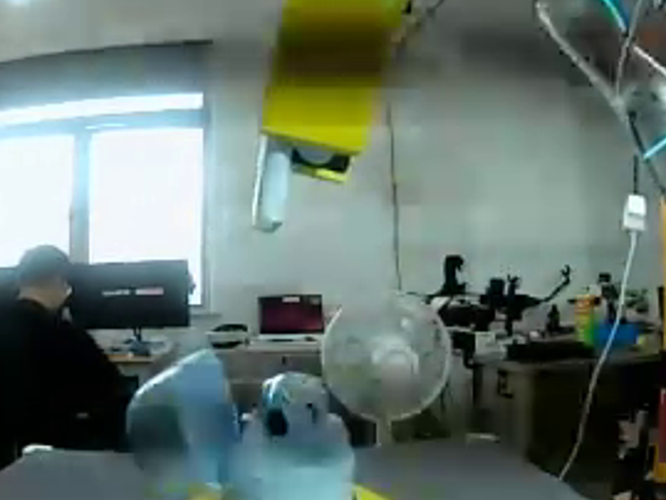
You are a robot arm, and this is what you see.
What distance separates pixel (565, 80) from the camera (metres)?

3.05 meters

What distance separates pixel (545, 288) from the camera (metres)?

2.90 meters

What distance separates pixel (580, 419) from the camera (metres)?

1.47 meters

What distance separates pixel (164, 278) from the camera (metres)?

2.30 meters

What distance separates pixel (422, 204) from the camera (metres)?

2.89 meters

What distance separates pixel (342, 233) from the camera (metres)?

2.85 meters

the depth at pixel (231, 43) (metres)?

2.90 meters

